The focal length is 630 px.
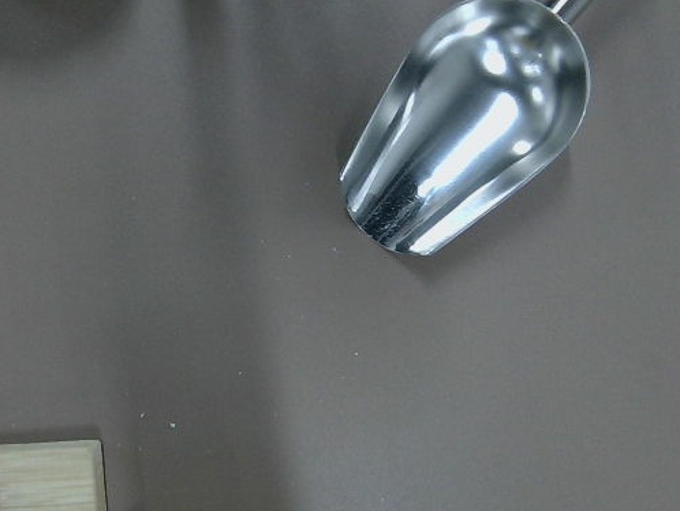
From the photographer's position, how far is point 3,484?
1.168 feet

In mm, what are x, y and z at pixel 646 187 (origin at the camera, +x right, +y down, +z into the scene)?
(178, -39, 379)

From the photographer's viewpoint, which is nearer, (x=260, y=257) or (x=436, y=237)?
(x=436, y=237)

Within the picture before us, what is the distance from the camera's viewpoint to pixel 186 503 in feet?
1.22

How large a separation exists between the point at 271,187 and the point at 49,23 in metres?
0.17

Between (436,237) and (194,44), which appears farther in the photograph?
(194,44)

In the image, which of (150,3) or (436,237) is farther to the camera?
(150,3)

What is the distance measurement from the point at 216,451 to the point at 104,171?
184mm

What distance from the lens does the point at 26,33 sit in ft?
1.27

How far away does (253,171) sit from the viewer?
1.250 ft

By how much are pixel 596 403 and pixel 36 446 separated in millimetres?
329

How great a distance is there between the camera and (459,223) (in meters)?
0.35

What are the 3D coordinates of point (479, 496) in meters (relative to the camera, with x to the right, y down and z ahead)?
(0.082, 0.141, 0.370)

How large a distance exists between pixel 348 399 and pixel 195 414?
0.09 meters

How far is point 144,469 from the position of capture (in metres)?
0.37

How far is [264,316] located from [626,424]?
22.0 cm

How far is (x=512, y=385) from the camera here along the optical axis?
0.37 metres

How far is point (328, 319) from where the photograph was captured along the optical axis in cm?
37.6

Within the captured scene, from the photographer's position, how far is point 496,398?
1.224 ft

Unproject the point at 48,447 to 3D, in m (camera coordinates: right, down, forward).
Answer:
(-0.171, 0.113, 0.359)

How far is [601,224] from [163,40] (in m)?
0.28
